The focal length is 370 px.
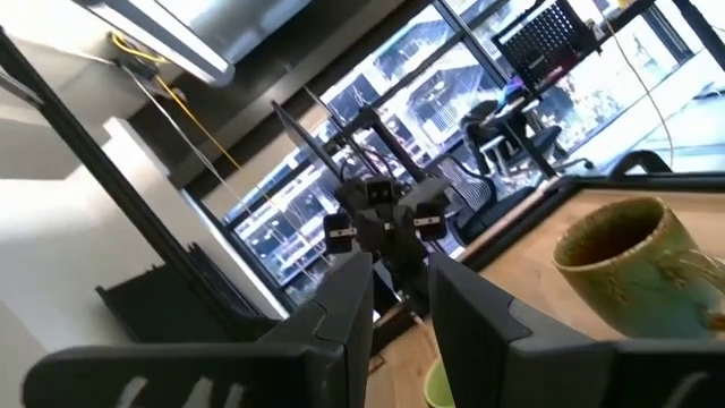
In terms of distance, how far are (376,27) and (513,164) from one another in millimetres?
1824

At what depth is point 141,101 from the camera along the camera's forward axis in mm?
3452

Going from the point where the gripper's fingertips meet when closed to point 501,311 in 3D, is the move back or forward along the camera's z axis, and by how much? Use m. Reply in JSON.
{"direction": "back", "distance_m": 0.039}

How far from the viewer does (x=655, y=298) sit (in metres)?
0.278

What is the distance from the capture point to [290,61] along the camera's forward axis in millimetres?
3438

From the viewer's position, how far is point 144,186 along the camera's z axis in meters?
3.533

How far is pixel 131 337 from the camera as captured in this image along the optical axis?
2742 mm

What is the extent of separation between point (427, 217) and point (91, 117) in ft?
12.079

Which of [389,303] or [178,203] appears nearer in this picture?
[389,303]

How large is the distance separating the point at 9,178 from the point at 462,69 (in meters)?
4.002

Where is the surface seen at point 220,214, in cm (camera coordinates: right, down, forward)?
(-149.3, 9.3, 366.7)

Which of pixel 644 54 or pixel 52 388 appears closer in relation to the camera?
pixel 52 388

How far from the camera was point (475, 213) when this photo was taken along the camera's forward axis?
2699 millimetres

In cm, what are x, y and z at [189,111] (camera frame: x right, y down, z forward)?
(-170.3, -88.7, 345.9)

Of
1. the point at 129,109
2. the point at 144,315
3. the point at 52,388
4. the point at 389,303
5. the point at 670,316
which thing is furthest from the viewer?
the point at 129,109

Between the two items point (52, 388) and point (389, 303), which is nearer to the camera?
point (52, 388)

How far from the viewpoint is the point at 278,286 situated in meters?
3.715

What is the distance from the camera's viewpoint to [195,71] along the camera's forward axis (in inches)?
94.31

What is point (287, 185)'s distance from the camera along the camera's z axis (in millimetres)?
3647

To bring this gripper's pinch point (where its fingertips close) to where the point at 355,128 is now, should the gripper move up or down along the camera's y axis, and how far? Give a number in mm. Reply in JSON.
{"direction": "up", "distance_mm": 334}

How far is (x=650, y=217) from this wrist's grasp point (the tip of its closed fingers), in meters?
0.315

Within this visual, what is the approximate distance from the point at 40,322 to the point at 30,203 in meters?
1.090

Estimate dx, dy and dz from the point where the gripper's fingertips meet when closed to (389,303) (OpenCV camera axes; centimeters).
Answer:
(4.7, 27.2, 98.8)

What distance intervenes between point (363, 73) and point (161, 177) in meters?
2.202

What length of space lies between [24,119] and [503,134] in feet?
12.213

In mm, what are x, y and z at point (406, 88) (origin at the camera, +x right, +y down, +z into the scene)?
(354, -1134, 3582)

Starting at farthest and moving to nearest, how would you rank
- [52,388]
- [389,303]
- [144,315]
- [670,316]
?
1. [144,315]
2. [389,303]
3. [670,316]
4. [52,388]
